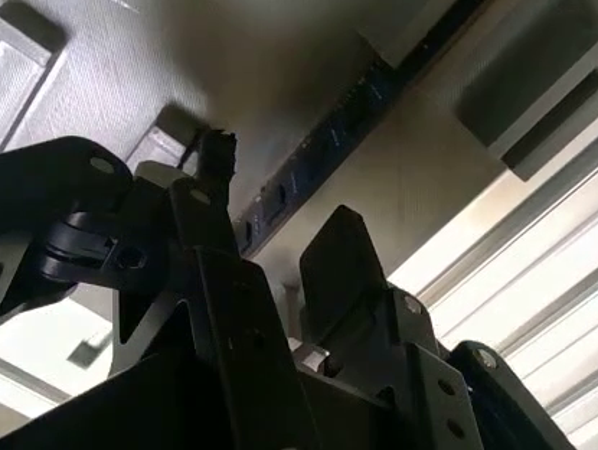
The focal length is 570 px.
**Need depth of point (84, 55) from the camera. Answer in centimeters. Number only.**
14.4

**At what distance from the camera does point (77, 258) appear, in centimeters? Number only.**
9.6

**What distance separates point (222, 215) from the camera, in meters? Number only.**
0.114

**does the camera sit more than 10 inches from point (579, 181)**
No.

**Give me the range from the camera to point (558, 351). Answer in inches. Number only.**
8.6

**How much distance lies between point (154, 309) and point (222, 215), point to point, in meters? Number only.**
0.025

